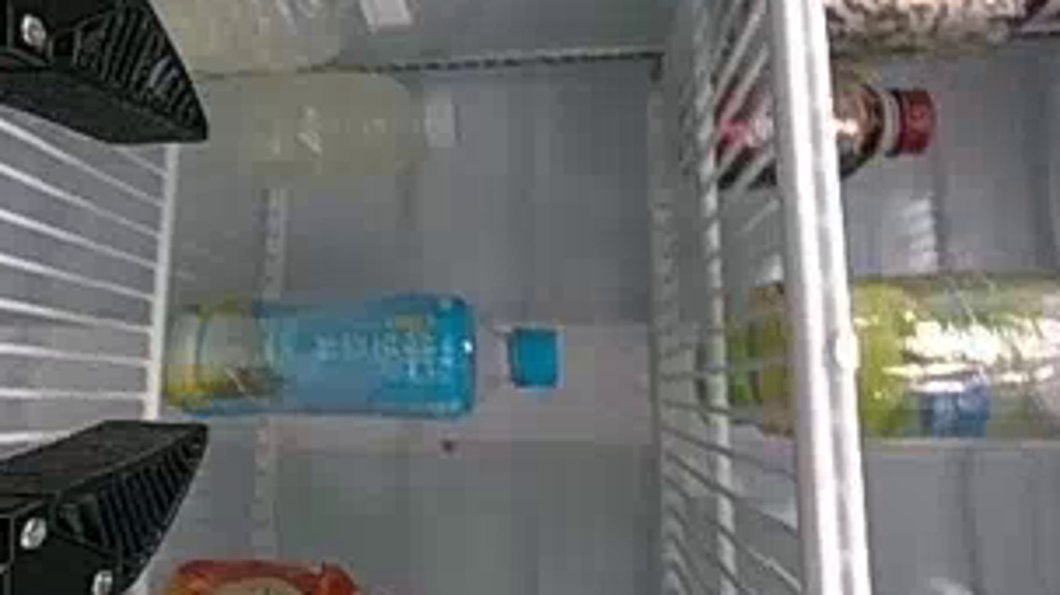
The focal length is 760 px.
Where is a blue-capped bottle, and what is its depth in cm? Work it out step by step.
Location: (393, 358)
Edges: (169, 357), (557, 357)
Apparent span = 557 − 169 = 388 px
True span ≈ 20.3 cm
Distance = focal length × true span ÷ apparent span = 760 × 20.3 ÷ 388 = 39.8 cm
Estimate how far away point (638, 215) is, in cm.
54.9
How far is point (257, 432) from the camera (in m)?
0.546
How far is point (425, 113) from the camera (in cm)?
42.2
